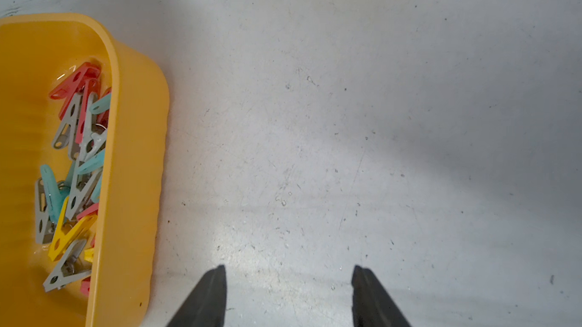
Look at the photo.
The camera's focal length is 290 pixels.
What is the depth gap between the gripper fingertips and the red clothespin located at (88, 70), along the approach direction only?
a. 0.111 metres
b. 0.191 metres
b
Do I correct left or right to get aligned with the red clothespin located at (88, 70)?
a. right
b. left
b
